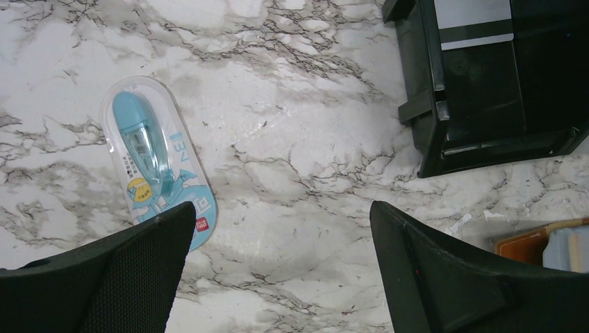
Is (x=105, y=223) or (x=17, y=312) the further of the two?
(x=105, y=223)

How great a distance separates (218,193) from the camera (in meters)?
0.278

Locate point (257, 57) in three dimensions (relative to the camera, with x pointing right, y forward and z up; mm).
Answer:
(-37, 274, 103)

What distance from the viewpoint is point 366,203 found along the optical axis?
0.273 metres

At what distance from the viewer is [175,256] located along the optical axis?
122mm

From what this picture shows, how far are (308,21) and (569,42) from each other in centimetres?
19.5

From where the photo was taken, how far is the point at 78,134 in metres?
0.282

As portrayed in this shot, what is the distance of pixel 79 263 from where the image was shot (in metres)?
0.073

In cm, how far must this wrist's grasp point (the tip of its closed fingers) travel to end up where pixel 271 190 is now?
12.8

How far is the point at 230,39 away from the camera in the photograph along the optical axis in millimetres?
275

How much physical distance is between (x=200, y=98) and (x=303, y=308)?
0.216 metres

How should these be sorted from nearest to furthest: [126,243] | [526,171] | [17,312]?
[17,312] → [126,243] → [526,171]

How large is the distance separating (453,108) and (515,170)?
0.080 meters

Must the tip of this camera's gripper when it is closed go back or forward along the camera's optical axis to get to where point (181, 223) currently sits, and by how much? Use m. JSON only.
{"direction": "back", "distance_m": 0.020}

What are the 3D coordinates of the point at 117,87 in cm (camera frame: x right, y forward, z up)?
(-16.7, 27.8, 7.7)

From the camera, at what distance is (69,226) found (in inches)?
11.20

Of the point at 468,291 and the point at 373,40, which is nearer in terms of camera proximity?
the point at 468,291

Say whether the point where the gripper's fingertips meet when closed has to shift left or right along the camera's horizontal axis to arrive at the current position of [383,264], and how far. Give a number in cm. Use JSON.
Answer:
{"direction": "right", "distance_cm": 4.5}

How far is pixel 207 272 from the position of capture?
0.920 ft

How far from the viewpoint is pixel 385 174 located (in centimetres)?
27.2

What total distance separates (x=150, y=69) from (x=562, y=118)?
0.340 m

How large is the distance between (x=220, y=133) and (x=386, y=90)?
156 mm

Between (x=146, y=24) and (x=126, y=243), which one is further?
(x=146, y=24)

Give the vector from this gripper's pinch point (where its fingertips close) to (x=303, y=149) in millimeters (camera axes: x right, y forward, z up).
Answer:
(12, 125, 37)

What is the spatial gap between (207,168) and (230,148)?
29mm

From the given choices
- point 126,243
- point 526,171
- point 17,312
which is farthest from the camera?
point 526,171

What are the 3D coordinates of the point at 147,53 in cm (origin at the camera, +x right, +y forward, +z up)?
(-13.9, 27.8, 10.9)
